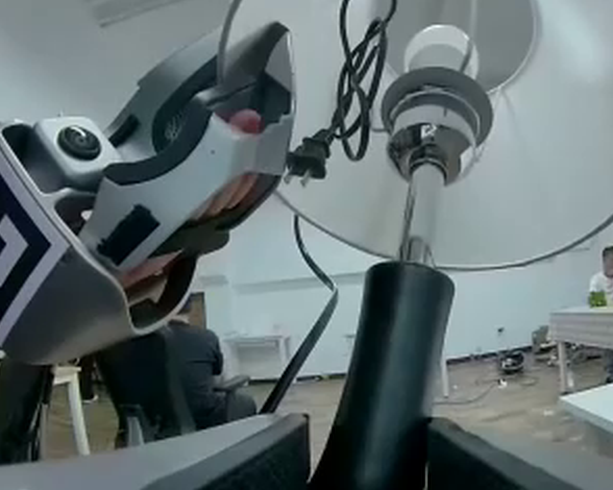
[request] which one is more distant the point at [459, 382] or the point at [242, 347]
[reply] point at [242, 347]
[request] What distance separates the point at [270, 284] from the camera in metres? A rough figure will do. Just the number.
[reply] 4.5
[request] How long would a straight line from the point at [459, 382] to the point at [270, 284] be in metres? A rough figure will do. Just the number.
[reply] 2.8
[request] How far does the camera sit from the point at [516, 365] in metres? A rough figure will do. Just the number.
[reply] 3.0
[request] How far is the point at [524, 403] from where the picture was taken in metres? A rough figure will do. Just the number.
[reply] 2.1
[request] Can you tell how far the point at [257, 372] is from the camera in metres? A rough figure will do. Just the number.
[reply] 4.4
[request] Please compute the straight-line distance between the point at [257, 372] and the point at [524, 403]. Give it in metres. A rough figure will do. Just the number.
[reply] 3.5
